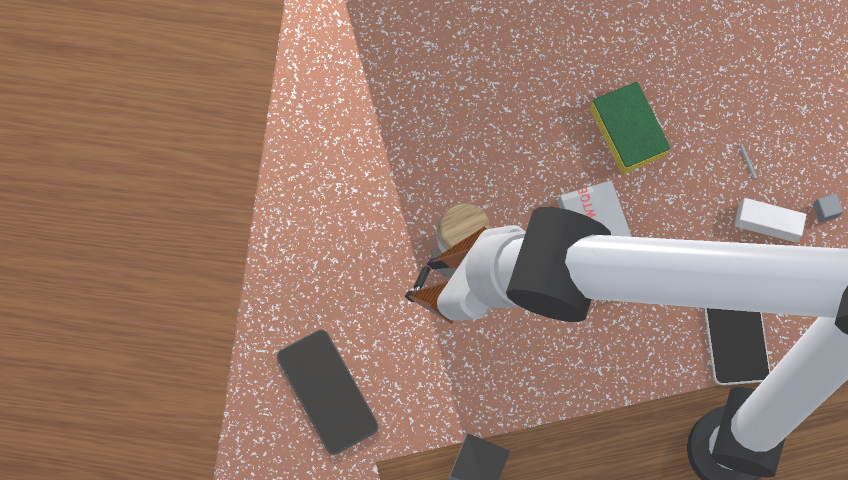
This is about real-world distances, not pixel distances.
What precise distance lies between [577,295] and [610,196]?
0.696 metres

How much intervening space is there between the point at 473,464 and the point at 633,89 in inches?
21.46

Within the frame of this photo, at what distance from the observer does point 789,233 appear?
7.892ft

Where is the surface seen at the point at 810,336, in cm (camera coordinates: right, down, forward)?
(36.6, 9.1, 175.9)

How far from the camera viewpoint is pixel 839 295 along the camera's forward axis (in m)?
1.568

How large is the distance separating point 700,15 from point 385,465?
0.747 m

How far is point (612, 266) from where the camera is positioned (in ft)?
5.563

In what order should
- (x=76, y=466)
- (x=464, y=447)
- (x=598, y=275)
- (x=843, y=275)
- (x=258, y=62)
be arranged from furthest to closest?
(x=258, y=62)
(x=76, y=466)
(x=464, y=447)
(x=598, y=275)
(x=843, y=275)

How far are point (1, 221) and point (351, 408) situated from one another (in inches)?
37.75

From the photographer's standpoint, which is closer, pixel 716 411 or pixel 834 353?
pixel 834 353

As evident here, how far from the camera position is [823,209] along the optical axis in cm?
242.1

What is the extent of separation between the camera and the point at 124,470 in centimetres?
294.4

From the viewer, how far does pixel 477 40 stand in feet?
8.140

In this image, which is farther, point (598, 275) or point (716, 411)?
point (716, 411)

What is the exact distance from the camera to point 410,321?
2374mm

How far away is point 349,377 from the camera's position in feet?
7.682

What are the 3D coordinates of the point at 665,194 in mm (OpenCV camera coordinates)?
(318, -60, 2441)

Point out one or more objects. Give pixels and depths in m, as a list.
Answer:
- block (770,220): 2.404 m
- cube (828,207): 2.422 m
